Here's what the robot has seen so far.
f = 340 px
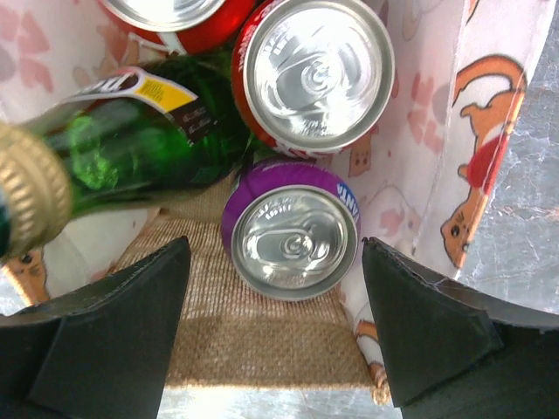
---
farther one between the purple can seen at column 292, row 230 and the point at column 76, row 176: purple can seen at column 292, row 230
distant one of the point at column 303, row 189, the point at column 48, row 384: point at column 303, row 189
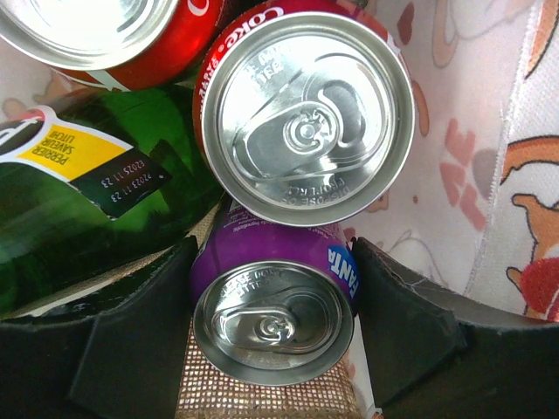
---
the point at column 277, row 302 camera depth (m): 0.111
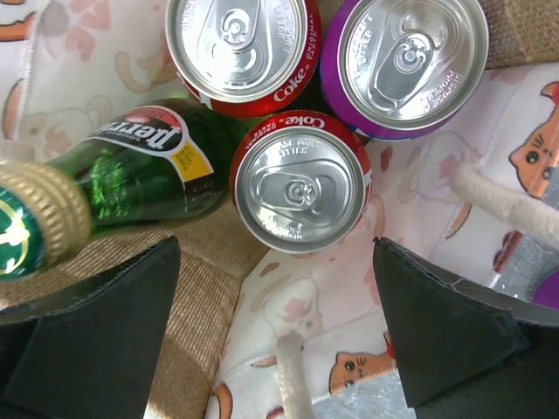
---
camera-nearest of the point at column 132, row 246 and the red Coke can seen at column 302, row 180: red Coke can seen at column 302, row 180
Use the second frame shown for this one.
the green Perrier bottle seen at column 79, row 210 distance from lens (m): 0.086
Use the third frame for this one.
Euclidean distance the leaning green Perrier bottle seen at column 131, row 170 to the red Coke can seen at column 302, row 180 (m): 0.063
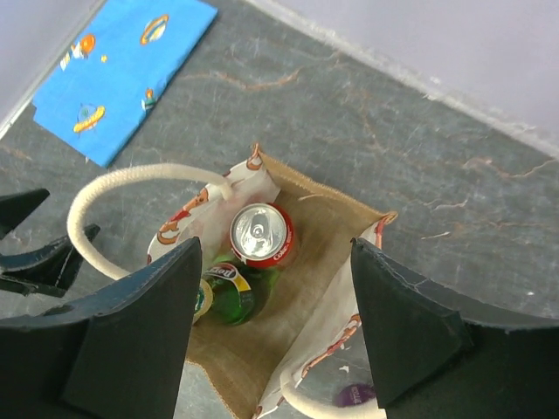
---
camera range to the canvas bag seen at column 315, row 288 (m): 0.410
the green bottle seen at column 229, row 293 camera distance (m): 0.294
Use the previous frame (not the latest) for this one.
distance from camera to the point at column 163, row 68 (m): 0.196
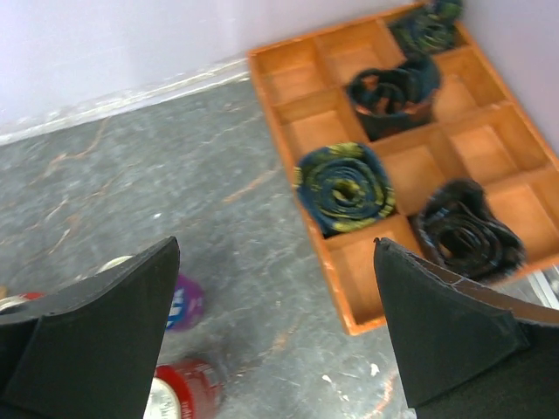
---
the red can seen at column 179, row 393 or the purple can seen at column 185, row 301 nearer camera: red can
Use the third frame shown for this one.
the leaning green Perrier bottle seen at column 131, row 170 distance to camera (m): 0.119
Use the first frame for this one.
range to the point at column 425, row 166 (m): 0.129
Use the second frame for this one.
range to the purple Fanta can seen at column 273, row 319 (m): 0.112
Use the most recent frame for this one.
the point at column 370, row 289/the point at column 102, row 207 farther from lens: point at column 102, row 207
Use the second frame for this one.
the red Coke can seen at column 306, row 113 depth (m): 0.088
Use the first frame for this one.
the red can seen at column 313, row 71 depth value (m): 0.124
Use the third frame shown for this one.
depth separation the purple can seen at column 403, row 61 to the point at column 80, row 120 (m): 0.042
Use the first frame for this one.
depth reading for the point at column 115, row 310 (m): 0.081
